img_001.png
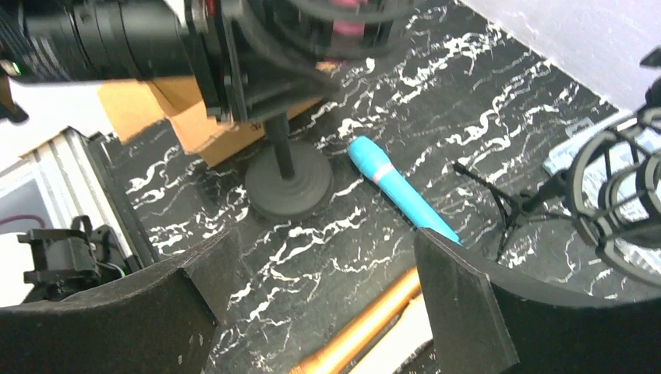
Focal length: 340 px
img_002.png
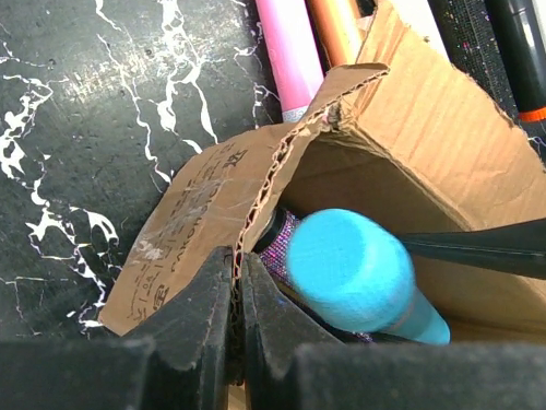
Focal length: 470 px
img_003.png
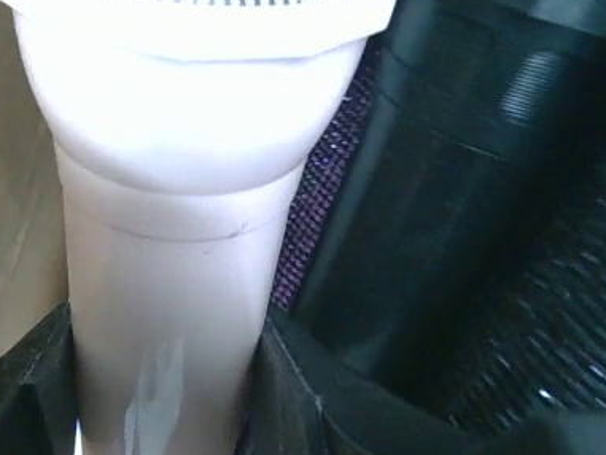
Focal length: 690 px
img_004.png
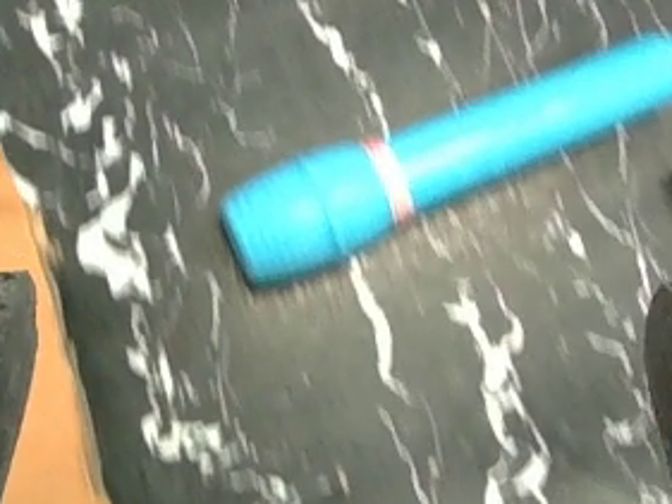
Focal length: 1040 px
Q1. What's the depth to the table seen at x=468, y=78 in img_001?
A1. approx. 0.58 meters

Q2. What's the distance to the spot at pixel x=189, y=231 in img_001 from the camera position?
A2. approx. 0.51 meters

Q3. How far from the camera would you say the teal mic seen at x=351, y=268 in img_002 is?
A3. approx. 0.17 meters

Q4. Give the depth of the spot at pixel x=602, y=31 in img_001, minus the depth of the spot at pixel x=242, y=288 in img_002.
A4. 0.38 meters

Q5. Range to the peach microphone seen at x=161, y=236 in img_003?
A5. approx. 0.09 meters

